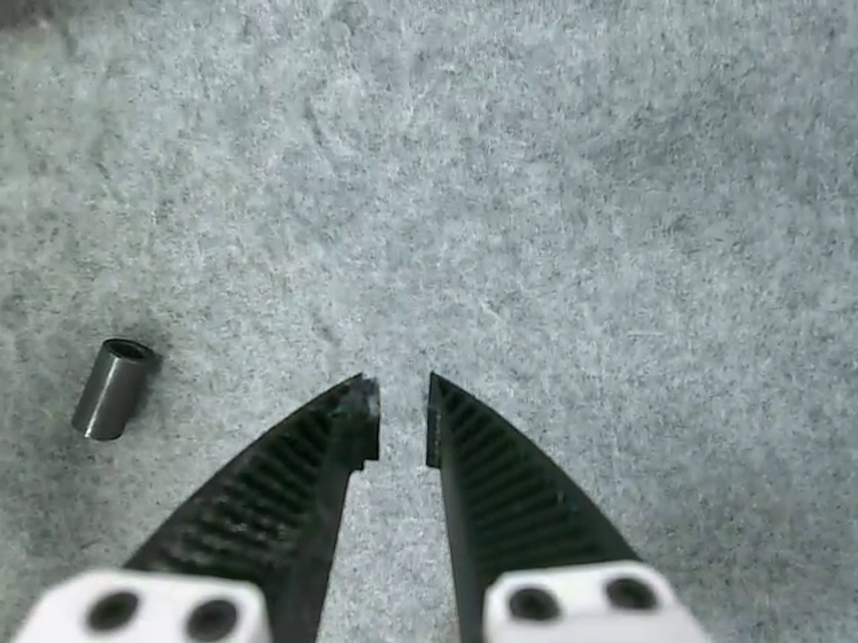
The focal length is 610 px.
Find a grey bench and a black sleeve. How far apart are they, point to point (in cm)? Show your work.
Grey bench: at (645, 201), depth ~ 20.6 cm
Black sleeve: at (115, 389), depth ~ 21.8 cm
Difference in the image plane ~ 19.6 cm
Depth difference = 21.8 - 20.6 = 1.2 cm
Straight-line distance = sqrt(difference in the image plane**2 + depth difference**2) = sqrt(19.6**2 + 1.2**2) = 19.6 cm
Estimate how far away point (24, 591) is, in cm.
25.2
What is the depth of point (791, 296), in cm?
20.8
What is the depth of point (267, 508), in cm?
9.3
